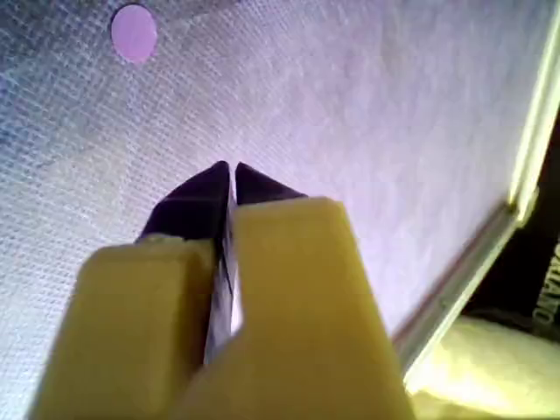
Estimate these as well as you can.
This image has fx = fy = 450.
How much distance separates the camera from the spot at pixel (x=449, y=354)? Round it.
0.54 metres
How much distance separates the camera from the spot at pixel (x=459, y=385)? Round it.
0.53 metres
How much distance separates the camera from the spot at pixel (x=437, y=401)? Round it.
0.55 metres
